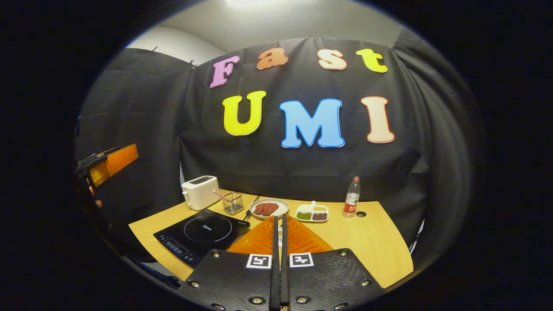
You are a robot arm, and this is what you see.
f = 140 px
Under 20 inches from the camera, the basket at pixel (233, 203)? Answer: No.
From where this photo was taken, how far away is the cooktop at pixel (202, 234)? Roughly is fine. Answer: ~15 inches.
How far does the bottle at pixel (351, 203) lie from the point of view of this shot? Roughly is fine. Answer: ~21 inches.
